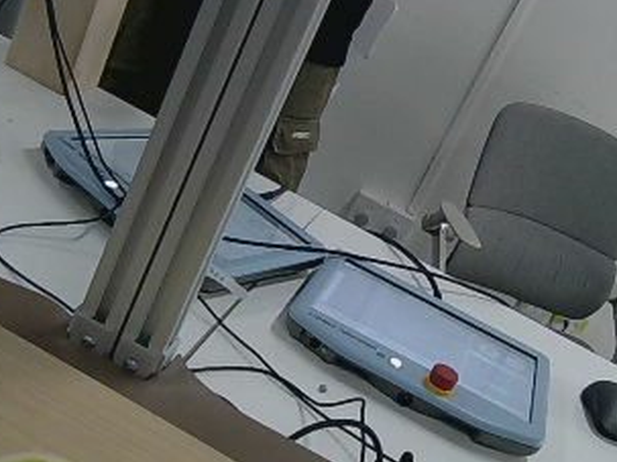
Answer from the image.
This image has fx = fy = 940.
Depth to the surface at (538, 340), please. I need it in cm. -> 123.4
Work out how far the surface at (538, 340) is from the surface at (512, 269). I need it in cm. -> 81.4
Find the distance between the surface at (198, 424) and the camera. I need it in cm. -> 60.5
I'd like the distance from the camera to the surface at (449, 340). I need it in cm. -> 105.1
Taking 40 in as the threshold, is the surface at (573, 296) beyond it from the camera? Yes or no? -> Yes
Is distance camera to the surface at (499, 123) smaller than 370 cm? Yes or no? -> Yes
